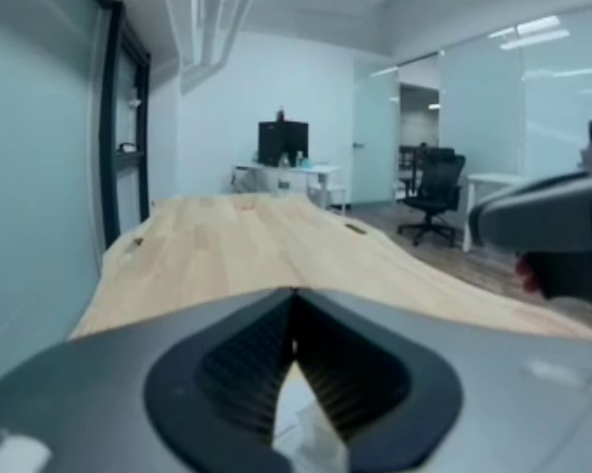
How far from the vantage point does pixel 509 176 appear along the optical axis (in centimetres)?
228.5

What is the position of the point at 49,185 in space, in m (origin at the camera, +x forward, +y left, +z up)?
(0.756, 0.920, 0.132)

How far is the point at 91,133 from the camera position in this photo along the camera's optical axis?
3.397 feet

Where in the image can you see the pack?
[312, 463]

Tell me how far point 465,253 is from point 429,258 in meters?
0.467

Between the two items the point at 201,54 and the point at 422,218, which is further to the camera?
the point at 422,218

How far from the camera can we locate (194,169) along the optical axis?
311.9 cm

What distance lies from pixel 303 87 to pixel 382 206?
2.354 metres

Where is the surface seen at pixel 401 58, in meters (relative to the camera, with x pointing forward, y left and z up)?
(3.381, -1.748, 2.765)

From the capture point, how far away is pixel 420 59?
10.361 feet

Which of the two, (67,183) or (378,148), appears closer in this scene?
(67,183)

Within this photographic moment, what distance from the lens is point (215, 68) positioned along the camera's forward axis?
2.788 metres

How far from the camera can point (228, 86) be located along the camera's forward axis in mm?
2922

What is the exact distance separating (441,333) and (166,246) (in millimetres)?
729

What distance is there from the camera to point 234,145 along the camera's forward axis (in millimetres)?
3192

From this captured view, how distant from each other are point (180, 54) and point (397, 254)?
7.646ft

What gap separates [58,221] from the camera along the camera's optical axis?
33.20 inches
